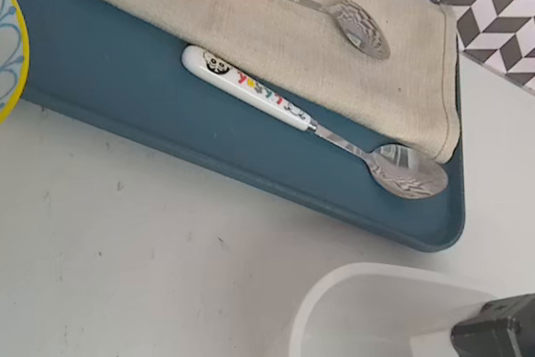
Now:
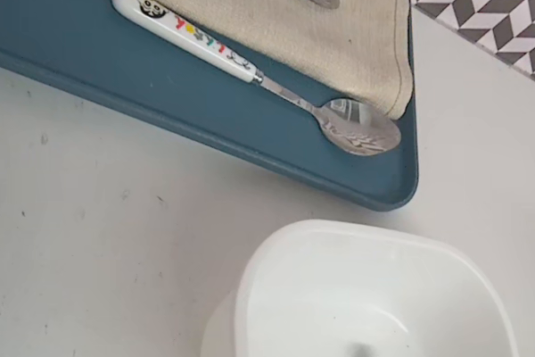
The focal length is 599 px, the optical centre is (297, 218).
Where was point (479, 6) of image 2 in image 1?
[526, 51]
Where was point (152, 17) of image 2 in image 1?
[218, 73]
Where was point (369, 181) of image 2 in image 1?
[417, 223]
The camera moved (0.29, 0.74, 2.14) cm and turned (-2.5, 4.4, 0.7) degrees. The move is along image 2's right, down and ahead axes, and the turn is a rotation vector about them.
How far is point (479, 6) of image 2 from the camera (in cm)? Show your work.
Same point in image 1: (526, 51)
Lens distortion: small, but non-square pixels can throw off triangulation
Depth ≈ 52.8 cm
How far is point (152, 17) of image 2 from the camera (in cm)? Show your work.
Same point in image 1: (218, 73)
Lens distortion: small, but non-square pixels can throw off triangulation
Depth ≈ 32.9 cm
